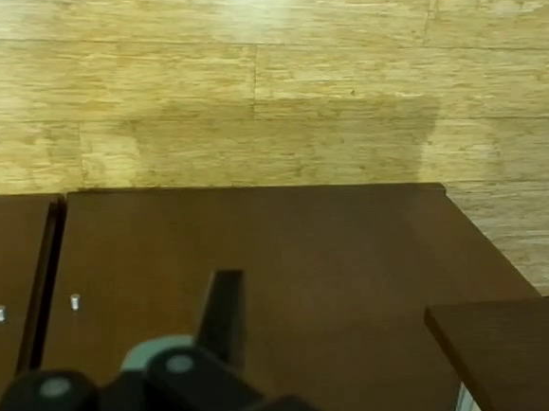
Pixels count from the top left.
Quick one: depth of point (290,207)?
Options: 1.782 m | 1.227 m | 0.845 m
1.227 m
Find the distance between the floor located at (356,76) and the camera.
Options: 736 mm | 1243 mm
1243 mm
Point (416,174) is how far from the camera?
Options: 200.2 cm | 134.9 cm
134.9 cm
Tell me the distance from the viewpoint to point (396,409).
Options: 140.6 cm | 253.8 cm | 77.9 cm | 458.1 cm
77.9 cm
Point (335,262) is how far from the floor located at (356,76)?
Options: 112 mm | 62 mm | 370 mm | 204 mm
370 mm
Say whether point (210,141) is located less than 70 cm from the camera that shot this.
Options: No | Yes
No
